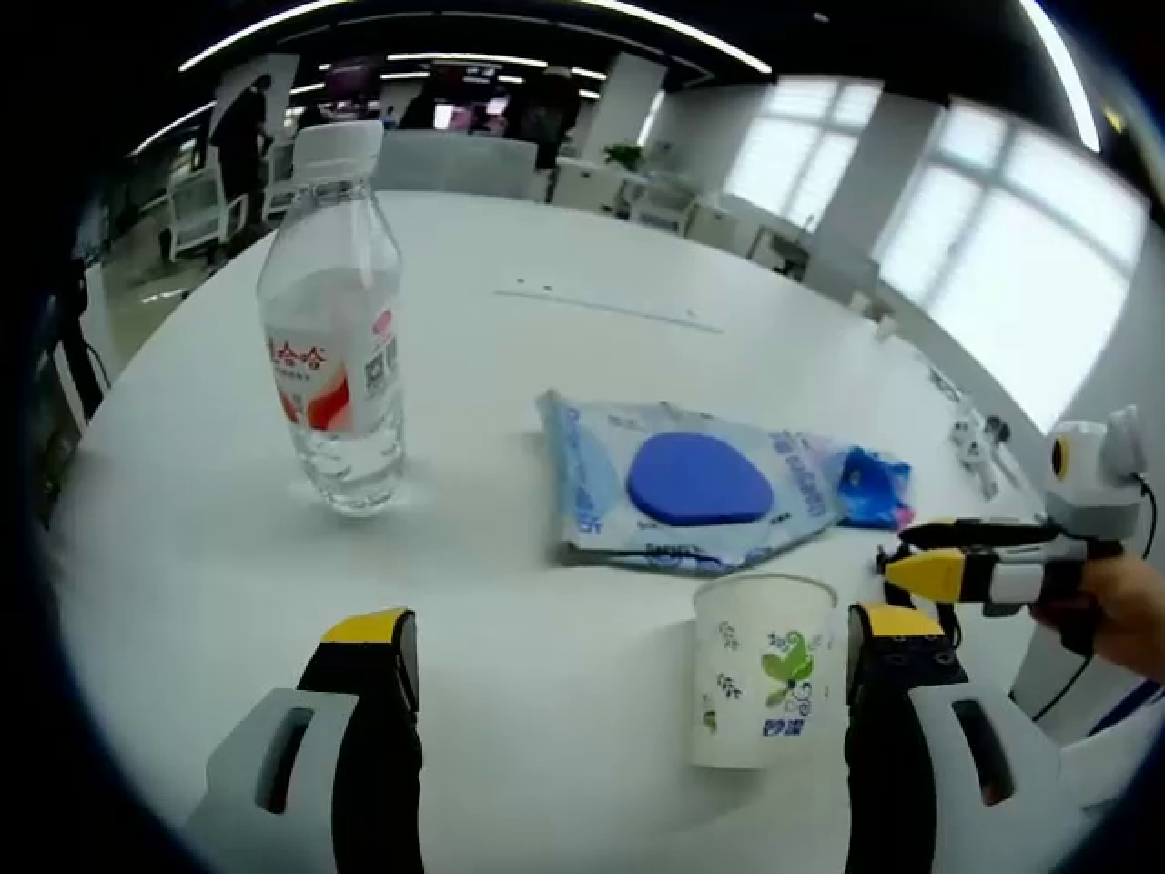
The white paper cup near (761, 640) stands 2.6 inches high.
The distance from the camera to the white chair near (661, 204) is 103.6 inches.
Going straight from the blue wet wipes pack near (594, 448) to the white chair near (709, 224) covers 129.2 inches.
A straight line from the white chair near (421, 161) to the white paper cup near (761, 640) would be 44.6 inches long.
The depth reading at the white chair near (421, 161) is 27.0 inches.
